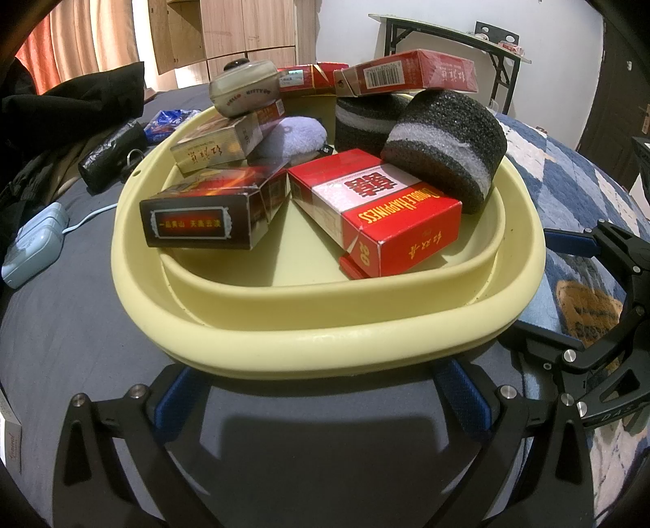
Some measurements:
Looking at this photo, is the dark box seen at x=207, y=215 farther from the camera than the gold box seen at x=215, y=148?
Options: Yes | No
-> No
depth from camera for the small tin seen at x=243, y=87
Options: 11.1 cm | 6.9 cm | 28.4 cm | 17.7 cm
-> 11.1 cm
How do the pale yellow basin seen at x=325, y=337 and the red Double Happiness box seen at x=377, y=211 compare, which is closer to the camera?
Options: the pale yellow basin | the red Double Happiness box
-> the pale yellow basin
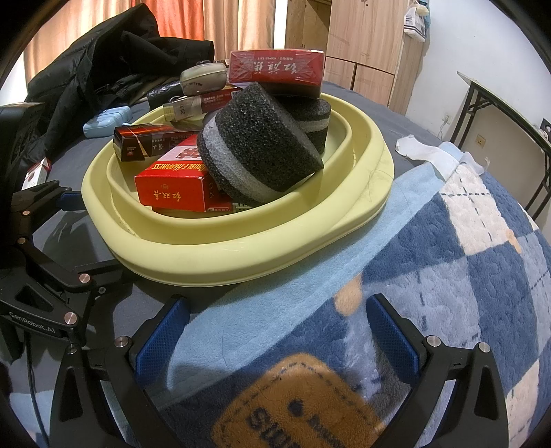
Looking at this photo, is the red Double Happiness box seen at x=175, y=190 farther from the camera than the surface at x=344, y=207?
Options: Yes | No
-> Yes
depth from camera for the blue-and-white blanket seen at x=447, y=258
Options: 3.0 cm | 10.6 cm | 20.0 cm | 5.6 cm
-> 10.6 cm
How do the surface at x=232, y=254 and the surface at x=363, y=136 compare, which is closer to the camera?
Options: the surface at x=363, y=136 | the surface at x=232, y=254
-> the surface at x=232, y=254
